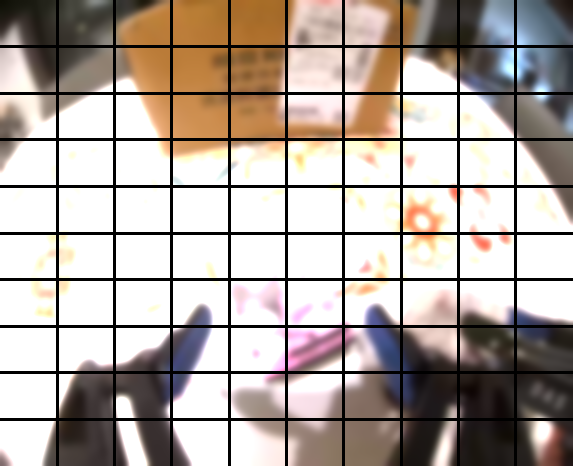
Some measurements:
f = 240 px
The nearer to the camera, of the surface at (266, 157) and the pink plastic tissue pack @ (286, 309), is the pink plastic tissue pack @ (286, 309).
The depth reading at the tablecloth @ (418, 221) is 17 cm.
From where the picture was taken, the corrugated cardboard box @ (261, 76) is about 15 cm away.
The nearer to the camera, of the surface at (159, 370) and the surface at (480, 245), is the surface at (159, 370).
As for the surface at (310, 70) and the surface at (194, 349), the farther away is the surface at (310, 70).
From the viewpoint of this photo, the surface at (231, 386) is 11 cm away.
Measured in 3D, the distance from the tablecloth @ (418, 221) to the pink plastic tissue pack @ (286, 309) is 13 cm.
